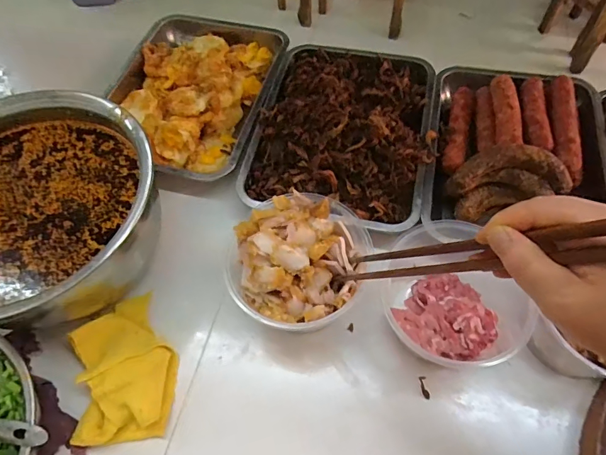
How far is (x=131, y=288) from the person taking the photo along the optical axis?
0.563m

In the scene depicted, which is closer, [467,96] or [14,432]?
[14,432]

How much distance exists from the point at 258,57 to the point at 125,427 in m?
0.623

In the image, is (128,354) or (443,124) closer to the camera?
(128,354)

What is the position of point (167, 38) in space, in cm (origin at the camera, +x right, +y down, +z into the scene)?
(-25.9, -36.2, 82.8)

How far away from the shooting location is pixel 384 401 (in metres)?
0.493

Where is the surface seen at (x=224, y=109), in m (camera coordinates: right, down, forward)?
(-0.134, -0.202, 0.735)

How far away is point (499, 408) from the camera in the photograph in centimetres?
48.9

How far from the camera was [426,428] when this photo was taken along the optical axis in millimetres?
477

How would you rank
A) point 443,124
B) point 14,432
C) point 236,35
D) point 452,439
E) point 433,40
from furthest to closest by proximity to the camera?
point 433,40 → point 236,35 → point 443,124 → point 452,439 → point 14,432

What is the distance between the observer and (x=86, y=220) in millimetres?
513

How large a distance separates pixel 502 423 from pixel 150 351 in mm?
423

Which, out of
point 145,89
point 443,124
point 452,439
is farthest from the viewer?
point 145,89

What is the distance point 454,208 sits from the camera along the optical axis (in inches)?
23.91

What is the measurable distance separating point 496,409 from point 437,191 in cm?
30.4

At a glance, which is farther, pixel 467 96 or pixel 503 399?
pixel 467 96

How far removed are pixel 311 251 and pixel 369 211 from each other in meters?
0.165

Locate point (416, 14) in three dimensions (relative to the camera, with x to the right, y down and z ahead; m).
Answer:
(0.588, -1.095, 2.132)

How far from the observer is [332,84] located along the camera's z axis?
0.670 metres

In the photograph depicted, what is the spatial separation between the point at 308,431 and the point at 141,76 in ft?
2.153

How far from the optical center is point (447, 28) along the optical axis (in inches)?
83.80

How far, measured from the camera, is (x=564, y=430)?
47.5 centimetres

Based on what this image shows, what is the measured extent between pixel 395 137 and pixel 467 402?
0.363m
